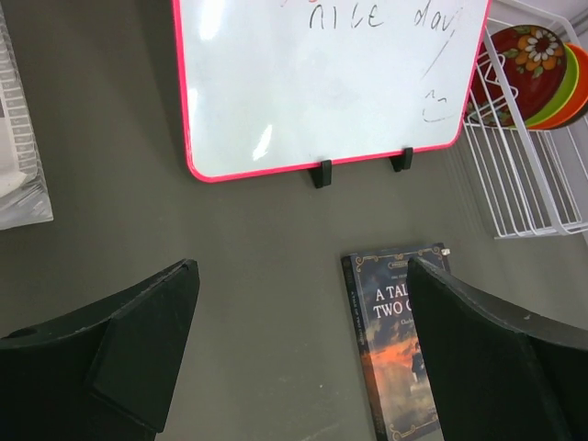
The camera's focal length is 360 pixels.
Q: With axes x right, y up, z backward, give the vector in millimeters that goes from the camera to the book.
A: (110, -146, -406)
